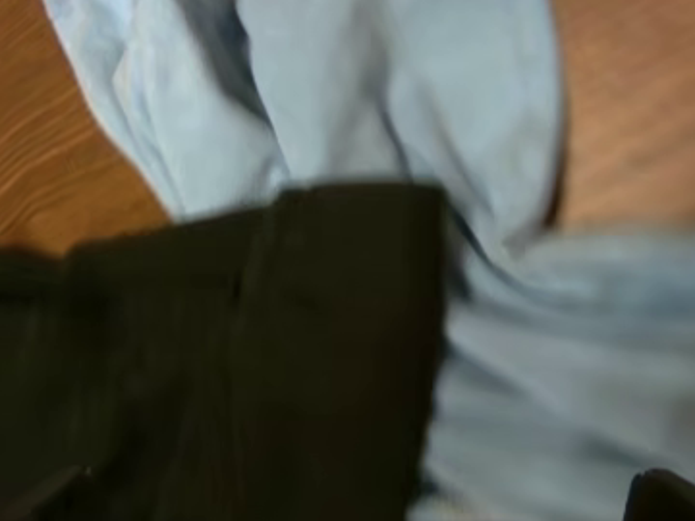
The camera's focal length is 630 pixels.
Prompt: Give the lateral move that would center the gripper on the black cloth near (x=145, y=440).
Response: left: 88 millimeters

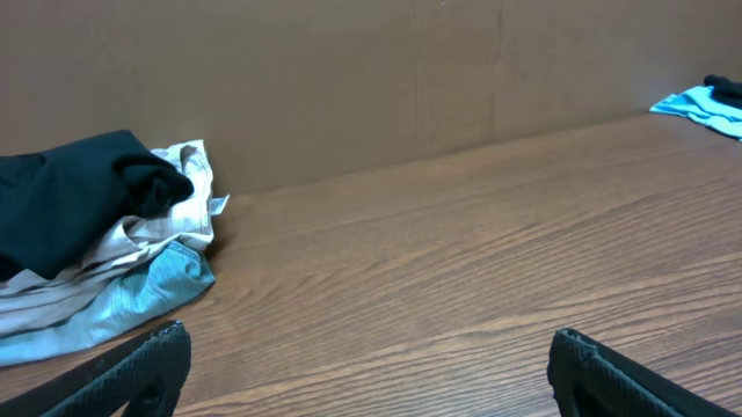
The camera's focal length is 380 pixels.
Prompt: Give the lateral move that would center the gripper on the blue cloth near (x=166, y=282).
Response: left: 195 millimeters

